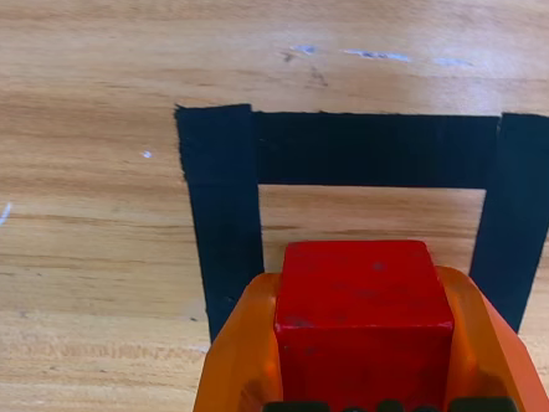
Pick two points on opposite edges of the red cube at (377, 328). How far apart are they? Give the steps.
Actual size: about 3.9 cm
Edges: (275, 328), (452, 328)
Apparent size = 452 - 275 = 177 px
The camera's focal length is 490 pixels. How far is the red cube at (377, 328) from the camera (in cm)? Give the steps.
Depth = focal length * actual size / apparent size = 490 * 3.9 / 177 = 10.8 cm
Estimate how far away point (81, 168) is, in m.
0.135
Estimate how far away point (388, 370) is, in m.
0.112
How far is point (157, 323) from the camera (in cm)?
16.3
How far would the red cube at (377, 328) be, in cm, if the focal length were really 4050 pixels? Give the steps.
Depth = focal length * actual size / apparent size = 4050 * 3.9 / 177 = 89.2 cm
